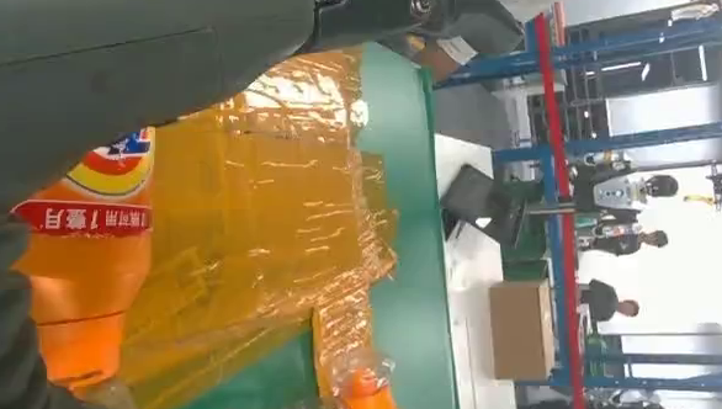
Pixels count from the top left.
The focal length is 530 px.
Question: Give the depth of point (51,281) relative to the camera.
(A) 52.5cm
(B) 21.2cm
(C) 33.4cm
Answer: (B)

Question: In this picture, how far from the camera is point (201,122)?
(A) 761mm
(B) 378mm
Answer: (B)

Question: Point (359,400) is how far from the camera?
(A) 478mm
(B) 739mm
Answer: (A)

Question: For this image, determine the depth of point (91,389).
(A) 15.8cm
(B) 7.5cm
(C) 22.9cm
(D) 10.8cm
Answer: (C)

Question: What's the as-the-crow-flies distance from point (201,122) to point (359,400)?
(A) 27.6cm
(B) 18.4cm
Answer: (A)

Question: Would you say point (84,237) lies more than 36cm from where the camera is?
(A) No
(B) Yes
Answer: (A)

